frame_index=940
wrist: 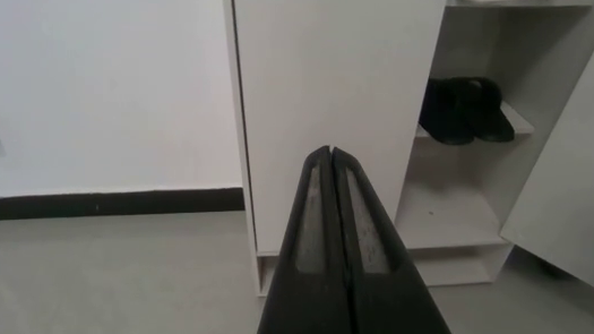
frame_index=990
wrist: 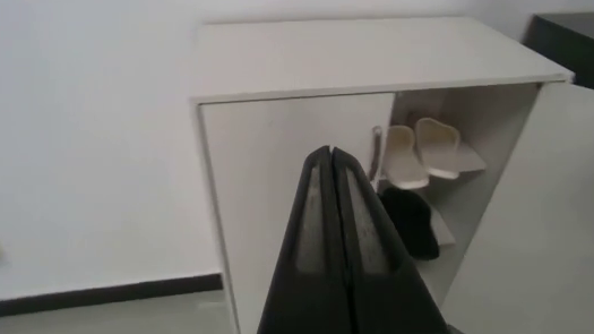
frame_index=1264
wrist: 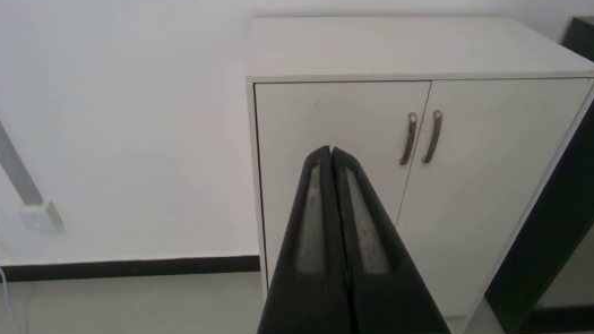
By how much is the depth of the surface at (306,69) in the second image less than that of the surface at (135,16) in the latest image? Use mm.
203 millimetres
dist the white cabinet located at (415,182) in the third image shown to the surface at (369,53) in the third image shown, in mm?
217 millimetres
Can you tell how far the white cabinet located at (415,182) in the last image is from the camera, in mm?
594 millimetres
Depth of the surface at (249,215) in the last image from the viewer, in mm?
970 millimetres
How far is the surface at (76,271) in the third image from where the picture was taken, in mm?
1033 millimetres
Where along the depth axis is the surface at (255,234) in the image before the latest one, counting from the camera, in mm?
541 millimetres
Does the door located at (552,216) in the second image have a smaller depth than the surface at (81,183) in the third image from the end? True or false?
true
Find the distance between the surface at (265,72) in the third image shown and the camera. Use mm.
460 millimetres
